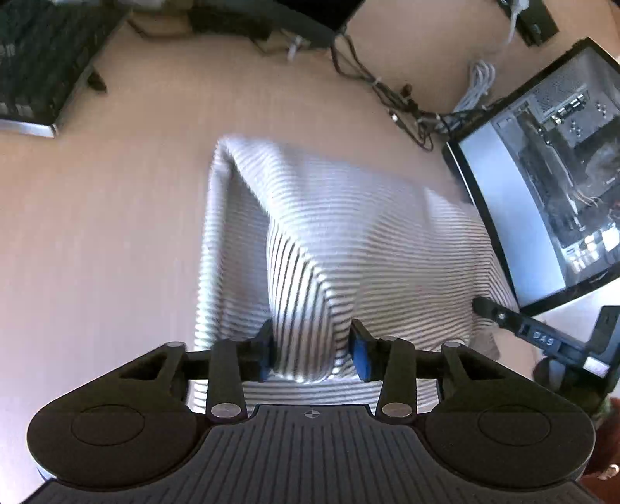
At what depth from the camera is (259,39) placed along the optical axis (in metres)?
0.296

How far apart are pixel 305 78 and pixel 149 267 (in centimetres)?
31.6

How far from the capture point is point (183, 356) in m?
0.084

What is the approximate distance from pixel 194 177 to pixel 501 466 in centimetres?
21.5

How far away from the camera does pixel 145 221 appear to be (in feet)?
0.517

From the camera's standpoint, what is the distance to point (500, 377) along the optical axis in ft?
0.228

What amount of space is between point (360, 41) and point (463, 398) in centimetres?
48.5

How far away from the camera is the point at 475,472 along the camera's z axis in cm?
3.9

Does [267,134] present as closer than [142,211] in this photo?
No

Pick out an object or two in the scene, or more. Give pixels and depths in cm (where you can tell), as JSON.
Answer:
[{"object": "black keyboard", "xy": [35, 65]}, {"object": "wooden desk", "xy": [116, 232], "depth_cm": 14.4}, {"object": "power strip", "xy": [534, 19]}, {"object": "glass-sided computer case", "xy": [550, 174]}]

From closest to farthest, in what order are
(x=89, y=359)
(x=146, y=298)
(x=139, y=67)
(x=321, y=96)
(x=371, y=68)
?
(x=89, y=359) → (x=146, y=298) → (x=139, y=67) → (x=321, y=96) → (x=371, y=68)

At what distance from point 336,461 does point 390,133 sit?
42.8 cm

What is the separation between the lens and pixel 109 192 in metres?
0.149

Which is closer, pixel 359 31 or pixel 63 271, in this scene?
pixel 63 271

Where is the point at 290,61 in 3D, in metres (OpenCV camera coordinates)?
(-0.027, -0.266, 0.330)

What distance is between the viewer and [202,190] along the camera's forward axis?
0.616 feet

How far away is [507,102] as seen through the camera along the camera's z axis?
0.375 m

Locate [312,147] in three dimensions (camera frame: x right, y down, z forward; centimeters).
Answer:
(0.3, -10.9, 27.2)
